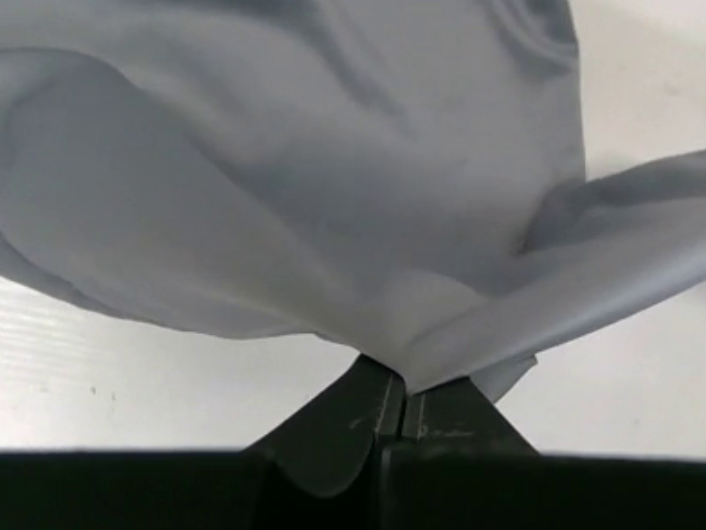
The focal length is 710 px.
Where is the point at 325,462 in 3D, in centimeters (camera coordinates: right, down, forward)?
(-0.3, 2.1, 7.5)

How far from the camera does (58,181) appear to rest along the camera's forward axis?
375mm

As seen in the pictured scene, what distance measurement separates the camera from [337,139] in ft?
1.441

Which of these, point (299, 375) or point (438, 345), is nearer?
point (438, 345)

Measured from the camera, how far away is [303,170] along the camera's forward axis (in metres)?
0.435

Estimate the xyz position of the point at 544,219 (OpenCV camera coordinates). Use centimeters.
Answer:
(13.2, -3.2, 47.2)

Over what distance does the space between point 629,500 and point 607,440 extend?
1.757ft

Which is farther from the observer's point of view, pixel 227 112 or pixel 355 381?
pixel 227 112

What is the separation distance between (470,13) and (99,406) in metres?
0.334

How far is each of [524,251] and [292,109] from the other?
0.182m

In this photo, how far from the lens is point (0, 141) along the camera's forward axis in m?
0.369

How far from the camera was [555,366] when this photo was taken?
50.0 centimetres

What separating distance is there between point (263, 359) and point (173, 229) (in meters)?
0.102

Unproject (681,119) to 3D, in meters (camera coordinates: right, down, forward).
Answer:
(0.253, -0.112, 0.513)

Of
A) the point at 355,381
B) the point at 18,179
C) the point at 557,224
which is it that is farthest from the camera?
the point at 557,224

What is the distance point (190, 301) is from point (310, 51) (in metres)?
0.167

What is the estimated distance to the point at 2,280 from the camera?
1.329 feet

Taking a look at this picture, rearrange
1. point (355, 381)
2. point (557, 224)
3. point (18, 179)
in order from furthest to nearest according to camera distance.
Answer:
1. point (557, 224)
2. point (18, 179)
3. point (355, 381)

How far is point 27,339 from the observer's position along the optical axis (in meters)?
0.412

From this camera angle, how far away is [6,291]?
1.332 feet

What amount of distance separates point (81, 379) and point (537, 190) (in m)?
0.310

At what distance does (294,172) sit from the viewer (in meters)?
0.434

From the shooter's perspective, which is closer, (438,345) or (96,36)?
(438,345)
